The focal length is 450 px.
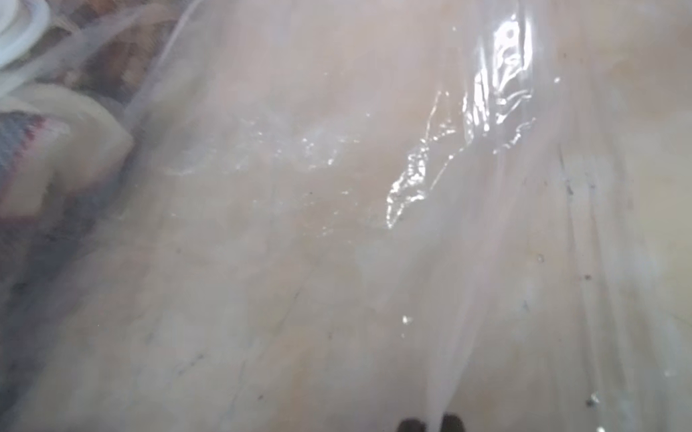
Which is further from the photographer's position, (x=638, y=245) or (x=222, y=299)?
(x=222, y=299)

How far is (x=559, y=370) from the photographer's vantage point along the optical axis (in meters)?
0.122

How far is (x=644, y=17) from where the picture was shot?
15.4 cm

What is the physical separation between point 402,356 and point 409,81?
0.340ft

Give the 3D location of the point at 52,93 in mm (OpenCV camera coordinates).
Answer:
(-119, -49, 209)

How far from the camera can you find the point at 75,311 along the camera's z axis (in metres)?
0.204

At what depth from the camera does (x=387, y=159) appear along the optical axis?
173mm

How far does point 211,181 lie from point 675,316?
0.178m

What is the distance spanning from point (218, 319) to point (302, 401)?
0.045 metres

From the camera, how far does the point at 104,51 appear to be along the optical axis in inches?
8.76

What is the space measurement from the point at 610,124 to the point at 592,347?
0.073m

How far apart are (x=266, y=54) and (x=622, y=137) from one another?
16.8 centimetres

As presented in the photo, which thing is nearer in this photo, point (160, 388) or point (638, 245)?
point (638, 245)

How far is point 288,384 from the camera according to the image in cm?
15.4

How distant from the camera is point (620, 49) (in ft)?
0.503

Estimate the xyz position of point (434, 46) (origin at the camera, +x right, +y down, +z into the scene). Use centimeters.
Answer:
(3.9, -6.9, 18.8)

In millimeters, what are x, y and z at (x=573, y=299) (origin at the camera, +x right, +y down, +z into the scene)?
(69, 24, 127)

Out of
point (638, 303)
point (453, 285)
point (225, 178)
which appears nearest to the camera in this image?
point (638, 303)

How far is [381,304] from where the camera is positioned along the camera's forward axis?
0.152 meters

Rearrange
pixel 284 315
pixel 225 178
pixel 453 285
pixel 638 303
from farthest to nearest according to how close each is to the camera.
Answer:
pixel 225 178, pixel 284 315, pixel 453 285, pixel 638 303

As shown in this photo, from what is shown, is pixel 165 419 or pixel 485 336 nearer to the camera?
pixel 485 336

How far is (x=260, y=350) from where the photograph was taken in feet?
0.536

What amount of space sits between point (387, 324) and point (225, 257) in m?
0.072
